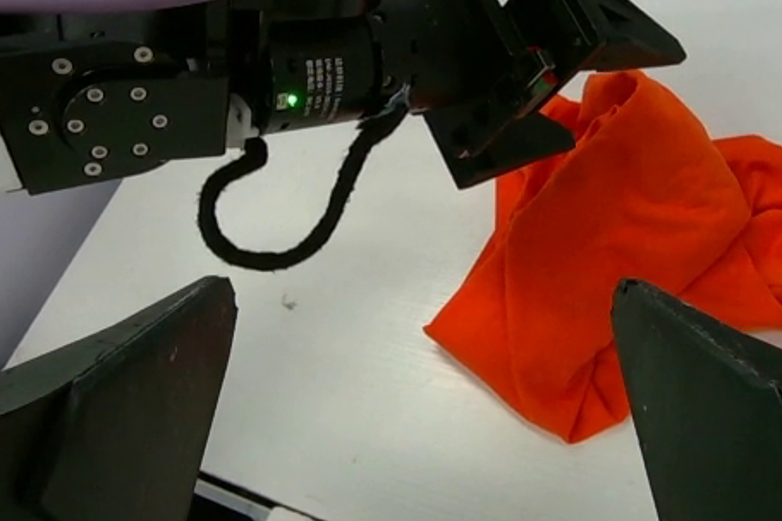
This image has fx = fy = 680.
How far do I shift left or right to line up with the orange cloth seen at <720, 220>, in cm?
Answer: right by 19.1cm
With 30cm more along my pointing direction, would I still be short of the orange cloth seen at <720, 220>?
Answer: no
